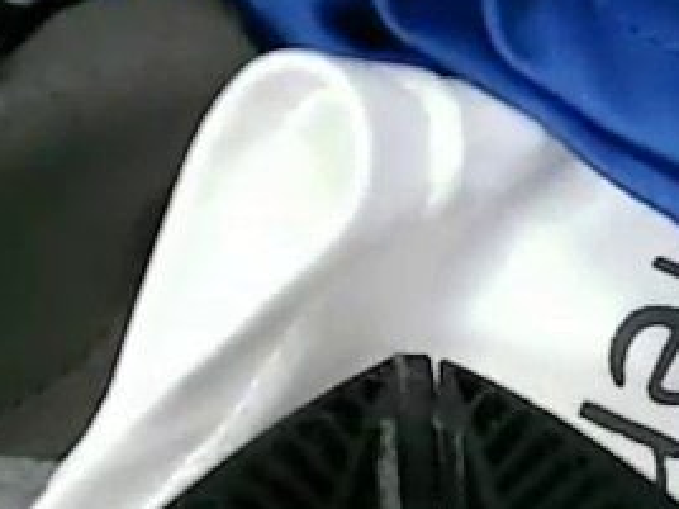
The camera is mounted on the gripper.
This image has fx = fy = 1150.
* **depth reading for the spot at x=520, y=363:** 132mm
* **distance the spot at x=520, y=363 to the spot at x=100, y=414:** 46mm
* **the spot at x=100, y=414 depth estimate:** 125mm
* **the spot at x=393, y=163 range from camera:** 118mm
* **estimated 3D distance, the spot at x=393, y=163 to the spot at x=292, y=335:** 22mm
* **range the spot at x=523, y=82 to the spot at x=328, y=383:** 40mm
* **the spot at x=523, y=82 distance from lens:** 121mm
